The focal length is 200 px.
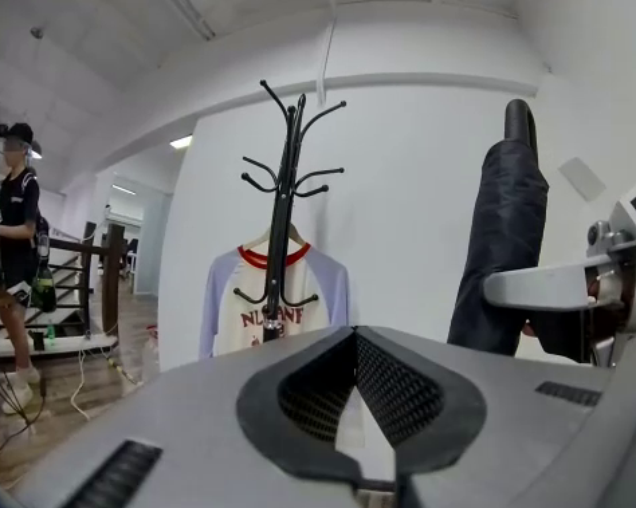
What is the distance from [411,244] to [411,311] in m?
0.26

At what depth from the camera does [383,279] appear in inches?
30.22

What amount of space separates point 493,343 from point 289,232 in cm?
60.6

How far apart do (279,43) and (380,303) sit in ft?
6.49

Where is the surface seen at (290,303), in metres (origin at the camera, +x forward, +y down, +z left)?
(0.619, 0.150, 0.084)

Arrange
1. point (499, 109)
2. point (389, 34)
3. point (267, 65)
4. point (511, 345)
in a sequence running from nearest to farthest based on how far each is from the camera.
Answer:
point (511, 345) < point (499, 109) < point (389, 34) < point (267, 65)

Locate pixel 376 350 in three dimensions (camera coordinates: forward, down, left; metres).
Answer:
(0.090, 0.046, -0.026)

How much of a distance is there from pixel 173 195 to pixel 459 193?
5.763 feet

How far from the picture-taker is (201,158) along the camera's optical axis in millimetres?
1240

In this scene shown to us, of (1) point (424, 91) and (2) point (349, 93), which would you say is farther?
(2) point (349, 93)

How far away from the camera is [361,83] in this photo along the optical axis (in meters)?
0.88

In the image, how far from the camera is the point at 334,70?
34.95 inches

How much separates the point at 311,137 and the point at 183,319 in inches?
49.72

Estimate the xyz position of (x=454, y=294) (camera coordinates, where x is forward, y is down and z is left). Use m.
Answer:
(0.671, 0.172, -0.512)

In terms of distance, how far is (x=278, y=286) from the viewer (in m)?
0.58

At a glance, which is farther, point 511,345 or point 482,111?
point 482,111

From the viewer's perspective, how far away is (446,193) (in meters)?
0.71

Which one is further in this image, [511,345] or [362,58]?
[362,58]

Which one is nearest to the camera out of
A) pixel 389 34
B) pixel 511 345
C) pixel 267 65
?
pixel 511 345

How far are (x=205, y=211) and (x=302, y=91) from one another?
3.050ft

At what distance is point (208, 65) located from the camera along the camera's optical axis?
1.41m

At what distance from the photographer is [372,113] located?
0.85m

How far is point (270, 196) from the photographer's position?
98.9 centimetres
